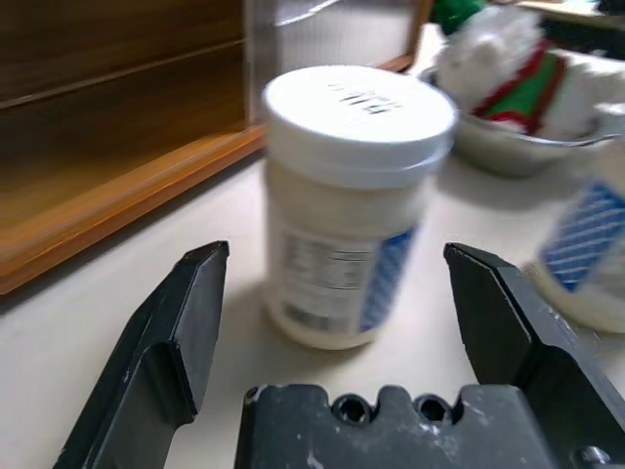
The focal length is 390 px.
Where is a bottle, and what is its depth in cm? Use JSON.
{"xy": [351, 200], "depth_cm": 11.3}
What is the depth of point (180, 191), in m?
0.224
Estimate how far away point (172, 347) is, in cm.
6.8
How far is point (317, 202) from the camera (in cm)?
11.7
